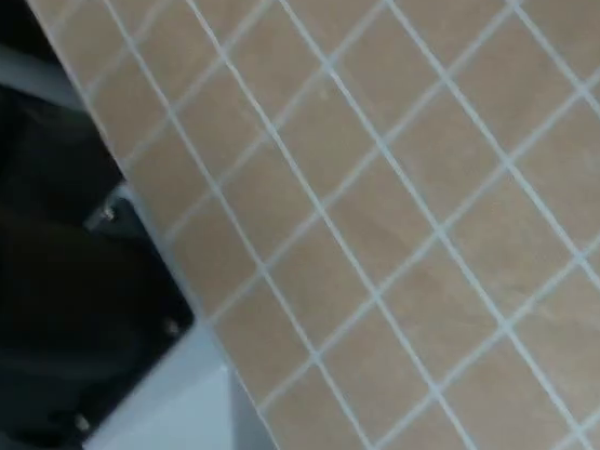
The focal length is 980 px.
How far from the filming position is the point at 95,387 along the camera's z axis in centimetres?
47.1

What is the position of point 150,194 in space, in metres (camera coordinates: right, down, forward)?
(-0.074, -0.015, 0.519)

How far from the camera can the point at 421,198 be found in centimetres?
41.4

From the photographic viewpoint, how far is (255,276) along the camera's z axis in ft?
1.521

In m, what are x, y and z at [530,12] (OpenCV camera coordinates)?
(0.094, -0.087, 0.400)

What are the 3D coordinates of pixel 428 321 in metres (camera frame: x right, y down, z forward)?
(0.052, 0.039, 0.399)

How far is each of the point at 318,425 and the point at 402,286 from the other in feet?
0.235

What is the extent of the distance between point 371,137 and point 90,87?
0.194 meters

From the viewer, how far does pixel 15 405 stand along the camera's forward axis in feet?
1.480

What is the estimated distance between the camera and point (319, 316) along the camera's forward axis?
0.435m

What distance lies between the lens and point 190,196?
50.1cm

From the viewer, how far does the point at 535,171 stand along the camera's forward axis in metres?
0.382

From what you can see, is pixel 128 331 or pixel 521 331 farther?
pixel 128 331

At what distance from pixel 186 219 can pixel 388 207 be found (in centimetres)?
11.9

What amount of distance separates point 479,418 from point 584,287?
0.066 m

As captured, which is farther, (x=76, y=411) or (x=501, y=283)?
(x=76, y=411)

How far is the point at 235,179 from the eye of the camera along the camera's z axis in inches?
19.07

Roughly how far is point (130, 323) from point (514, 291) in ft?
0.601

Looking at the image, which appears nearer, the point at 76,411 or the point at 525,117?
the point at 525,117

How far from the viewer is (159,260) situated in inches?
19.97

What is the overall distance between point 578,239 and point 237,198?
0.590 ft
